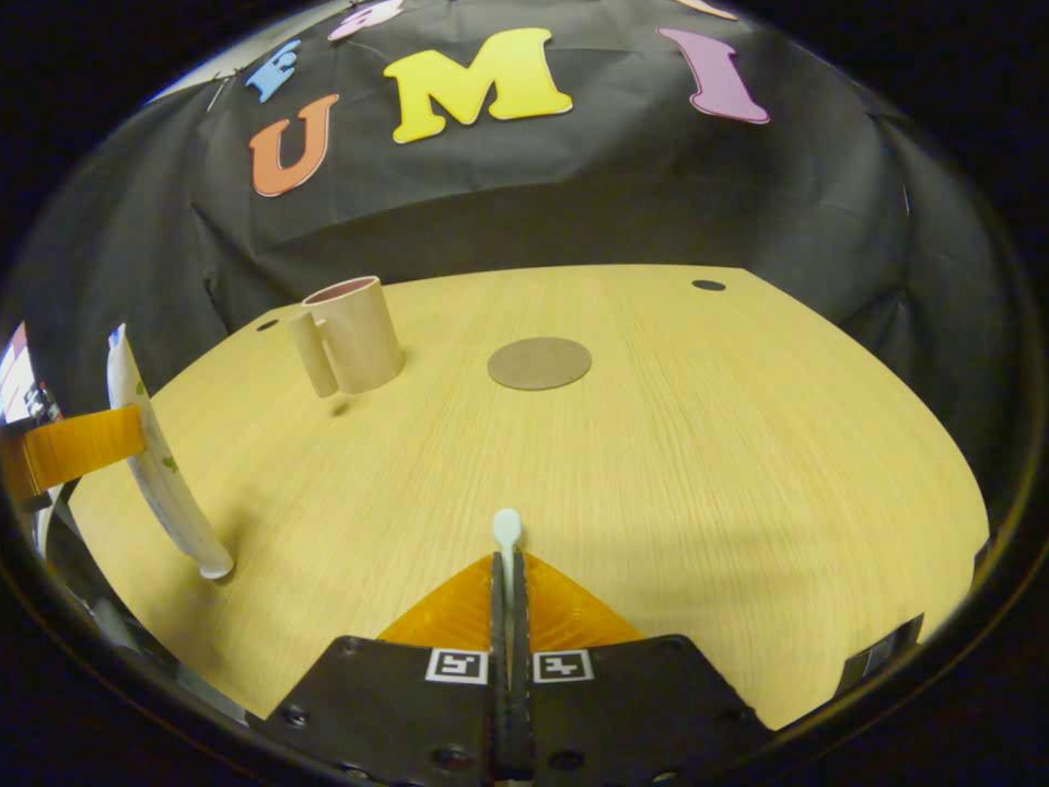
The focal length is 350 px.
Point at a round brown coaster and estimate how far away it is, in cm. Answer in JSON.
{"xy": [539, 362], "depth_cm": 32.6}
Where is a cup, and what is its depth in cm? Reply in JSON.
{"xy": [352, 333], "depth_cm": 28.1}
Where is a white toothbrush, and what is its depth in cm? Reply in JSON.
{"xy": [506, 529], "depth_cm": 16.0}
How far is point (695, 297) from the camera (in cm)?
43.6
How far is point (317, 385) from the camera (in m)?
0.26
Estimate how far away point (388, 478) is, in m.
0.22
